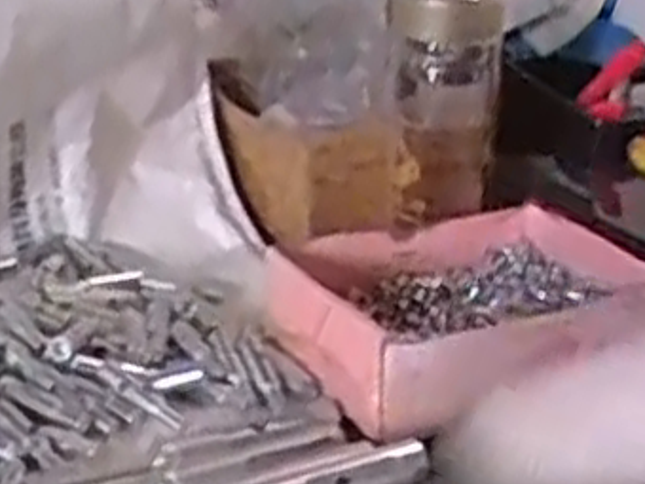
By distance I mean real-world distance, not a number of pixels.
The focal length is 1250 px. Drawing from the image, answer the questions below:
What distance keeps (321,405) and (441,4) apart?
232mm

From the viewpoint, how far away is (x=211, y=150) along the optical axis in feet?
2.741

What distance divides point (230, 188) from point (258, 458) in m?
0.306

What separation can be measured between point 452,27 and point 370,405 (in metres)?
0.231

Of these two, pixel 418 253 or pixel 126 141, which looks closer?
pixel 418 253

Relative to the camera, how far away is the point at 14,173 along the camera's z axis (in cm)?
75.5

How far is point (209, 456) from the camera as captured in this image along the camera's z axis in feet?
1.828

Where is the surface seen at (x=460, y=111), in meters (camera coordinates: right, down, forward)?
(0.081, -0.077, 0.729)

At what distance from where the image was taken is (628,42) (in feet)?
2.793

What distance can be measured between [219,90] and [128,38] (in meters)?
0.114

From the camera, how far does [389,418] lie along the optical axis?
575mm

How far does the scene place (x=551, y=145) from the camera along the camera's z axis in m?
0.796

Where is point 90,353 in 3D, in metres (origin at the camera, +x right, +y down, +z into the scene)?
(-0.118, 0.057, 0.645)

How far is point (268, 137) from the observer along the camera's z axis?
2.618ft

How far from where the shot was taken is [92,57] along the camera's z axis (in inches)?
29.37

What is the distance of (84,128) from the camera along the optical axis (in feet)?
2.535

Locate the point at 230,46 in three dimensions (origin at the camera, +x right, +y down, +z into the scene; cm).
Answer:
(-6.7, -14.3, 92.6)

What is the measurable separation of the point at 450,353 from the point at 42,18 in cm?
30.1

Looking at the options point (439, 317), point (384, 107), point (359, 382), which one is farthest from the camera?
point (384, 107)

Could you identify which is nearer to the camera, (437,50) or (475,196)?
(437,50)

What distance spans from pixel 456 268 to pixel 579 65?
0.846 ft

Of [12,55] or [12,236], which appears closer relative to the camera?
[12,55]

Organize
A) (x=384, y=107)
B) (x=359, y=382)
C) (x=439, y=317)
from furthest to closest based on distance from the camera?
(x=384, y=107)
(x=439, y=317)
(x=359, y=382)
